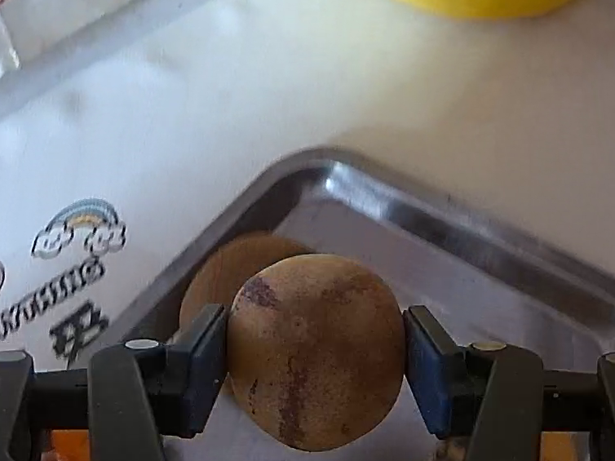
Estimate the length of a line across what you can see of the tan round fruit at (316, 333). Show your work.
Real span ≈ 4.4 cm
Edges: (316, 254), (316, 450)
Apparent span = 450 − 254 = 196 px
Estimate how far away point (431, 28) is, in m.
0.373
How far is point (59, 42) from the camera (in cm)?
39.0
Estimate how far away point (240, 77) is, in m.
0.377
